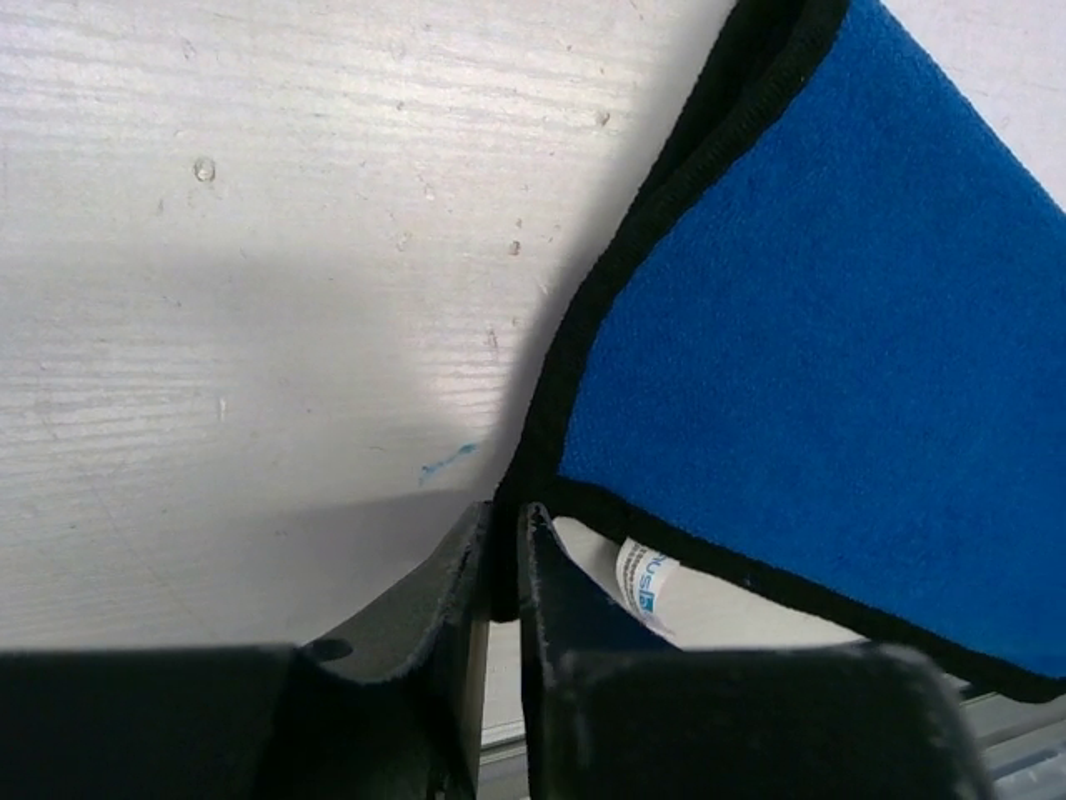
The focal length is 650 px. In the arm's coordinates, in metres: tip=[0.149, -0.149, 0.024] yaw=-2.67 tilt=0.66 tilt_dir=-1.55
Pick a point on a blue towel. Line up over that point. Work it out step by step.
Blue towel: pixel (801, 390)
Where the gripper would land: (489, 486)
Gap right in the picture ~ 0.088 m
Gap up in the picture ~ 0.020 m
Picture right, in the arm's axes = (cos(yaw), sin(yaw)) = (cos(-2.67), sin(-2.67)) = (-0.891, -0.454)
Picture up, in the arm's axes = (-sin(yaw), cos(yaw)) = (0.454, -0.891)
Move = gap right * picture right + gap up * picture up = 0.088 * (-0.891, -0.454) + 0.020 * (0.454, -0.891) = (-0.069, -0.058) m
Goal = tip + move = (0.149, -0.149) + (-0.069, -0.058) = (0.080, -0.207) m
Length of the move = sqrt((-0.069)**2 + (-0.058)**2) = 0.090 m
Lined up already (within 0.02 m)? 0.090 >= 0.02, so no
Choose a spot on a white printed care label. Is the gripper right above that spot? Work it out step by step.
White printed care label: pixel (642, 570)
Where the gripper would land: (489, 486)
Gap right in the picture ~ 0.045 m
Gap up in the picture ~ -0.032 m
Picture right, in the arm's axes = (cos(yaw), sin(yaw)) = (cos(-2.67), sin(-2.67)) = (-0.891, -0.454)
Picture up, in the arm's axes = (-sin(yaw), cos(yaw)) = (0.454, -0.891)
Move = gap right * picture right + gap up * picture up = 0.045 * (-0.891, -0.454) + (-0.032) * (0.454, -0.891) = (-0.055, 0.008) m
Goal = tip + move = (0.149, -0.149) + (-0.055, 0.008) = (0.094, -0.141) m
Length of the move = sqrt((-0.055)**2 + 0.008**2) = 0.056 m
Lined up (within 0.02 m)? 0.056 >= 0.02, so no
